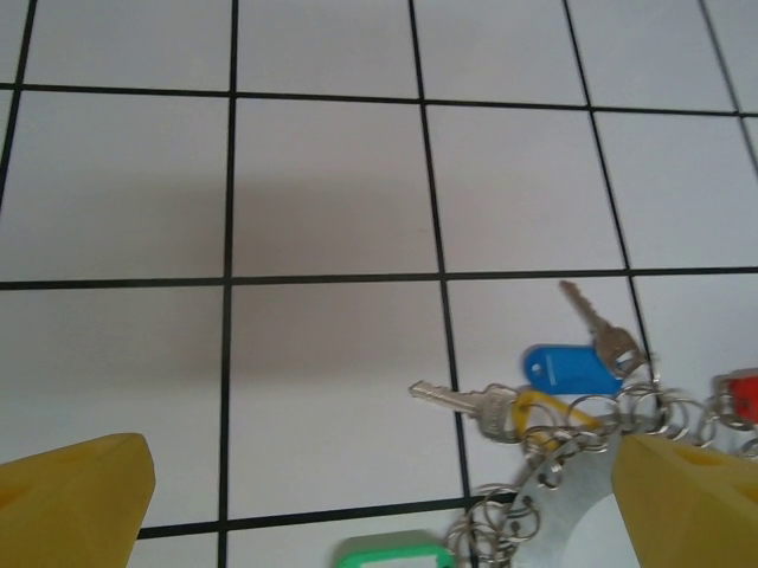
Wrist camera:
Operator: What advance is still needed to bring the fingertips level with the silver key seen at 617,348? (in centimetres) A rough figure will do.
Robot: It's 12cm.
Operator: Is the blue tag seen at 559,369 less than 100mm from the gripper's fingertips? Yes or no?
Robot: No.
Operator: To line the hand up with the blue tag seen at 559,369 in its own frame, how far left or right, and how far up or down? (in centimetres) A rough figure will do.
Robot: It's 8cm right and 6cm down in the gripper's frame.
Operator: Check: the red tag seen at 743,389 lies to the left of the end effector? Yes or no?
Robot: No.
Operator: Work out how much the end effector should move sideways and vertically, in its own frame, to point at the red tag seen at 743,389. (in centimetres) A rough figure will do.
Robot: To center the red tag seen at 743,389 on the tool axis, the gripper moves 18cm right and 7cm down.
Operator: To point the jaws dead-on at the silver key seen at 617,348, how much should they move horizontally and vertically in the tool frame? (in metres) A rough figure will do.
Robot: The gripper should go 0.11m right and 0.05m down.
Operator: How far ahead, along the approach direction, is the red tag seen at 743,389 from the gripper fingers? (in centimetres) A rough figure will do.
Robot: About 11cm along the axis.
